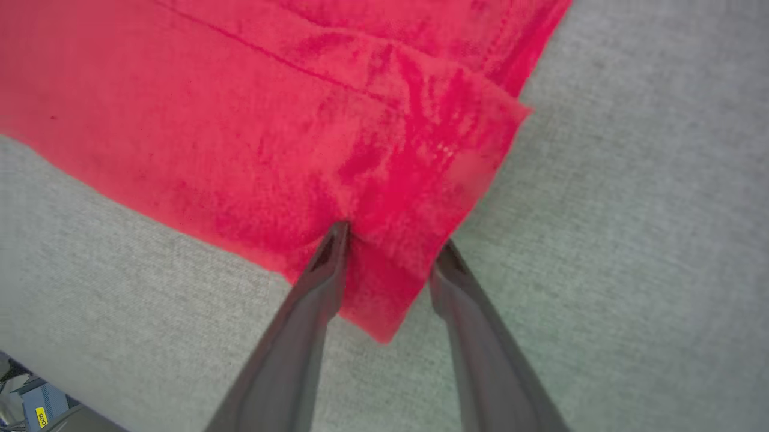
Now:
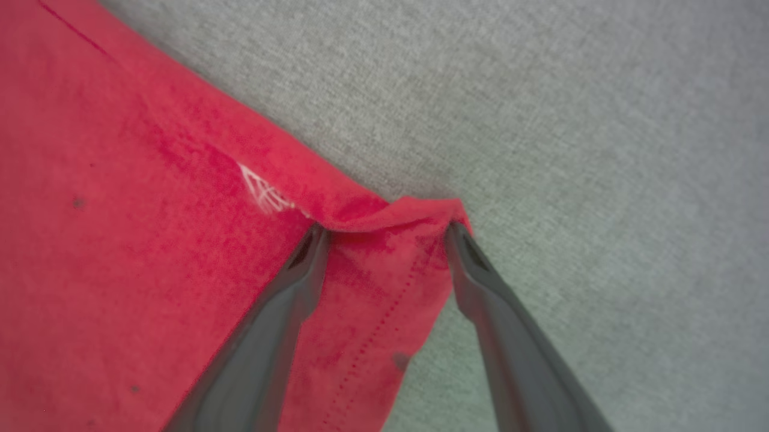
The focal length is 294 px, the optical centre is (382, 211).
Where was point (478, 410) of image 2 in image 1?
[683, 32]
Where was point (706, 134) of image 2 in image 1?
out of view
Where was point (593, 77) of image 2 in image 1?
out of view
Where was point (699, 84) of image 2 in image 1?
out of view
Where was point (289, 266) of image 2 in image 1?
on the gripper
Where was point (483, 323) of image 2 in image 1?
on the gripper
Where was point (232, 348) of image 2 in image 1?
on the gripper
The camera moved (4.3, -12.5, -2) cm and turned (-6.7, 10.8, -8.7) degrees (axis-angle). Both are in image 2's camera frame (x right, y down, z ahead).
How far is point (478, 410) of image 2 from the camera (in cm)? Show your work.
Match in image 1: (683, 32)
Lens distortion: too large to triangulate
Estimated depth ≈ 11.0 cm
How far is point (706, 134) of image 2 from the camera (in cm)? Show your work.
Match in image 1: out of view, so can't triangulate
Estimated depth ≈ 10.0 cm
